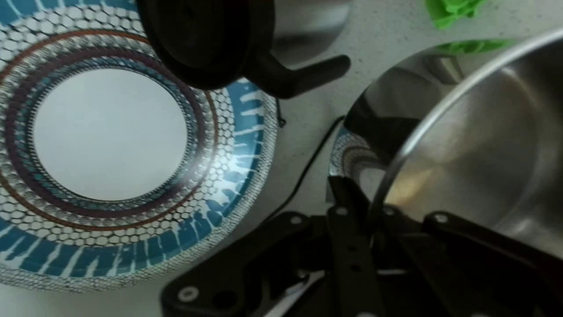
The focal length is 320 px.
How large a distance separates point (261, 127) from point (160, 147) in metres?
0.147

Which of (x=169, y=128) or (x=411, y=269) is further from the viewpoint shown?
(x=169, y=128)

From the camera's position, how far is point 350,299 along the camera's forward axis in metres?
0.073

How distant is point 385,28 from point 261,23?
0.168 m

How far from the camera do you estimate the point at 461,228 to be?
113 mm

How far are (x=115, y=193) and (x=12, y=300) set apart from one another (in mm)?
215

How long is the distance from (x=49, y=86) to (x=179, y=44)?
0.186 m

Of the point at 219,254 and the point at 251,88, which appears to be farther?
the point at 251,88

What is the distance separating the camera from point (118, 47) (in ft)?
1.201

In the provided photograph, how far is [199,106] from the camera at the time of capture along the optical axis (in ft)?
1.410

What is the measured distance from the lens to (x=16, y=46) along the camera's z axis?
328mm

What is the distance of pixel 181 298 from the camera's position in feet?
0.268

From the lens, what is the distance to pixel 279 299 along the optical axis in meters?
0.112

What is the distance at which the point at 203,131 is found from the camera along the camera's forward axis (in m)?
0.445

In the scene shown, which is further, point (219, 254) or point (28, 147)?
point (28, 147)

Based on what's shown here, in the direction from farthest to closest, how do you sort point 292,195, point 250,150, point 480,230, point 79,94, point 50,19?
1. point 292,195
2. point 250,150
3. point 79,94
4. point 50,19
5. point 480,230

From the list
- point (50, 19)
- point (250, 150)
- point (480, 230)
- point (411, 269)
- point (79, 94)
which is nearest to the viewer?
point (411, 269)

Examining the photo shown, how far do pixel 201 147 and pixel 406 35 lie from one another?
0.292m

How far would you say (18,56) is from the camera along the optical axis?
1.089 feet

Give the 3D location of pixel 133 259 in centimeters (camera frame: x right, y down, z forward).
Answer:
(-20.6, 13.6, 44.2)

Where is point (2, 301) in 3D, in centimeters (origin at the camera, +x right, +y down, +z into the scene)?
(-38.0, 19.2, 43.7)

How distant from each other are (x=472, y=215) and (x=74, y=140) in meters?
0.411

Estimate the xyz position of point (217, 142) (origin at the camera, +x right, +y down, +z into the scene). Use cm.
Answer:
(-9.4, -2.4, 46.3)
